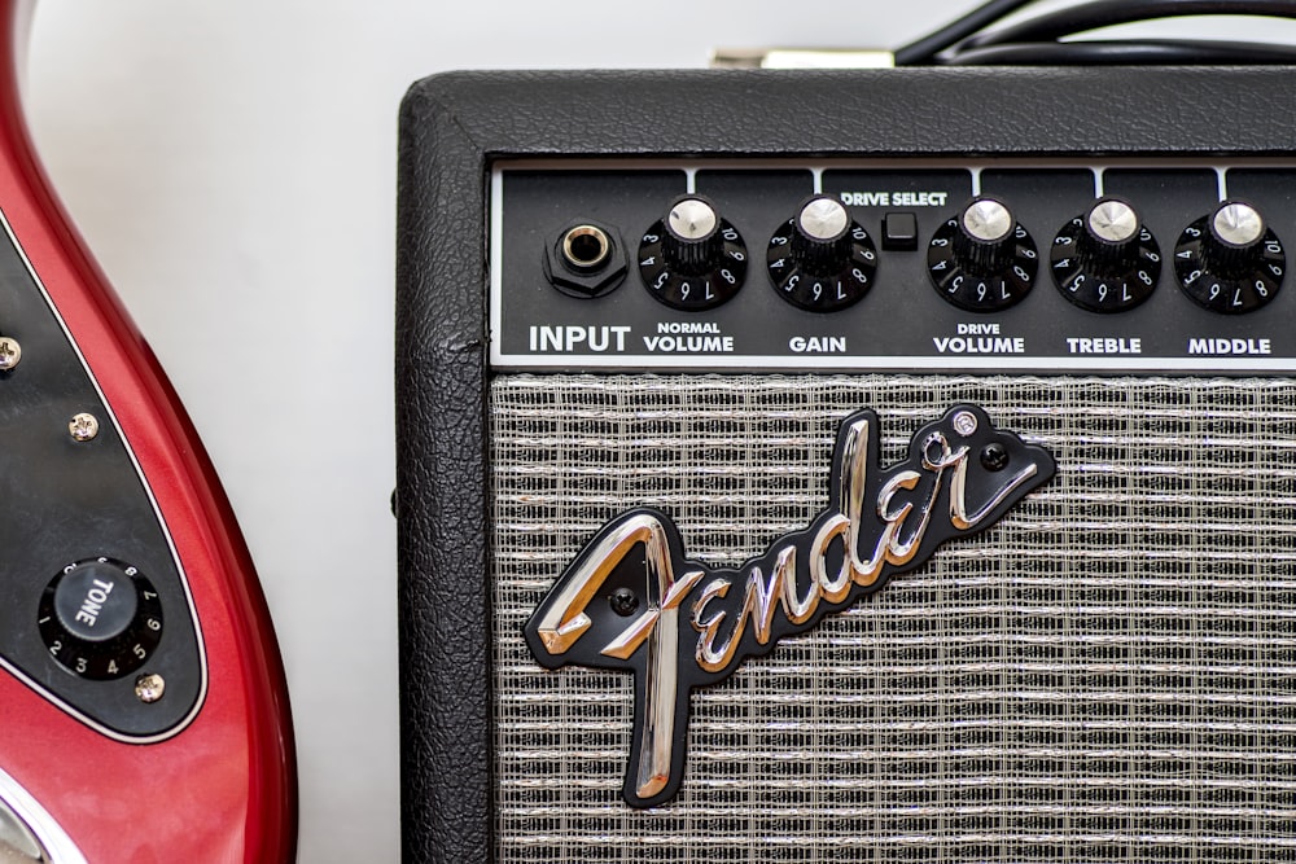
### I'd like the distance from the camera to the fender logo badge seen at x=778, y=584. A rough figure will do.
38 cm

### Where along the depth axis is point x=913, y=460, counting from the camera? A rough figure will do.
38 cm

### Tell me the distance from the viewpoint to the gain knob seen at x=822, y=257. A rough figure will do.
38 cm

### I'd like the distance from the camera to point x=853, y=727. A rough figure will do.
38 cm

